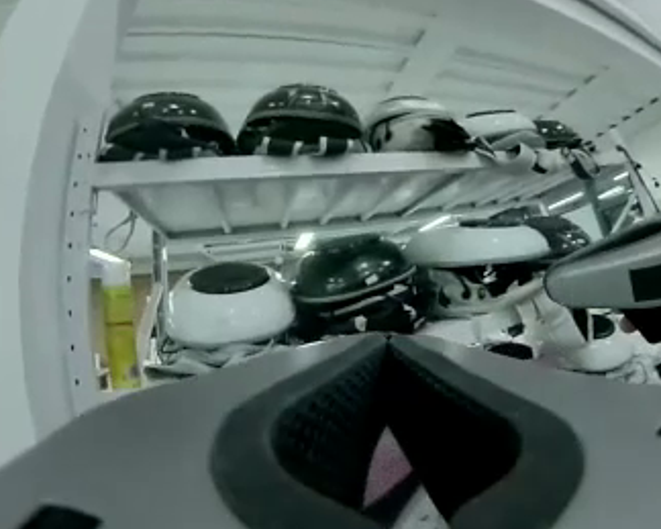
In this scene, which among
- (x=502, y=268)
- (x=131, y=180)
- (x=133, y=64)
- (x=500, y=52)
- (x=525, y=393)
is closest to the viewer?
(x=525, y=393)

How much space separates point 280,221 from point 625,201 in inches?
183.72

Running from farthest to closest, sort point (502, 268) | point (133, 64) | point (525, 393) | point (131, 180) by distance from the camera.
1. point (133, 64)
2. point (502, 268)
3. point (131, 180)
4. point (525, 393)

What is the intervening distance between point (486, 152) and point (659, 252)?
0.741 m

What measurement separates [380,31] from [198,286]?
158.2 centimetres

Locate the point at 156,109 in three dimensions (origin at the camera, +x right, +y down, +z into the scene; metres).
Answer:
(-0.361, -0.287, 0.537)

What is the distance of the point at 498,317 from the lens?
66.6cm

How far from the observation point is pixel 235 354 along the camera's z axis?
21.40 inches

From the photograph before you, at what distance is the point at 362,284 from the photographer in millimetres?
624

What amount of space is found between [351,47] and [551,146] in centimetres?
123.4

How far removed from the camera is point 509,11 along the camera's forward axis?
3.071 ft

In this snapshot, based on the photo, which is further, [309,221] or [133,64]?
[133,64]

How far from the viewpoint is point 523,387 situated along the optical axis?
69 millimetres

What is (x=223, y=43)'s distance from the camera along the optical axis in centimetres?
132.6

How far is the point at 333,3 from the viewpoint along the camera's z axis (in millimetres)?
1152

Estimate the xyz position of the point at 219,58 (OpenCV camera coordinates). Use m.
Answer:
(-0.653, -1.079, 1.423)

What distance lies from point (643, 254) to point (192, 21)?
175.8 centimetres

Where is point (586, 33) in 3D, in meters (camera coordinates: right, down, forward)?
(1.415, -1.217, 1.029)

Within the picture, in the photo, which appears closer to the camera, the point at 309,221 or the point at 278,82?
the point at 309,221

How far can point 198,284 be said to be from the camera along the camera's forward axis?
2.101 feet

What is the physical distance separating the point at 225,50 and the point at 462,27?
1232mm

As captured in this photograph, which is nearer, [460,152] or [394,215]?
[460,152]

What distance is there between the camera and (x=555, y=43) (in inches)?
44.74
